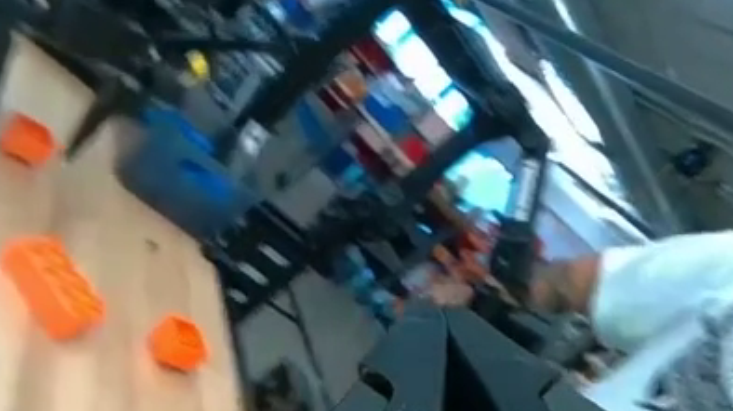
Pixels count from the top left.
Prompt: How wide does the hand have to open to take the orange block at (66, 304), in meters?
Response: approx. 0.036 m

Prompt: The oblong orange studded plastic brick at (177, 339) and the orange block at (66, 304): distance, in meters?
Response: approx. 0.092 m

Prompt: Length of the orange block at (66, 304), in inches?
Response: approx. 2.8 in

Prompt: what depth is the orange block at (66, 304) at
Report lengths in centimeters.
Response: approx. 37.0 cm

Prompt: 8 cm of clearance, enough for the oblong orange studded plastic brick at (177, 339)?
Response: yes

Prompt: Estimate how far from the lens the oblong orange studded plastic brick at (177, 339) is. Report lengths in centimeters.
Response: approx. 44.2 cm

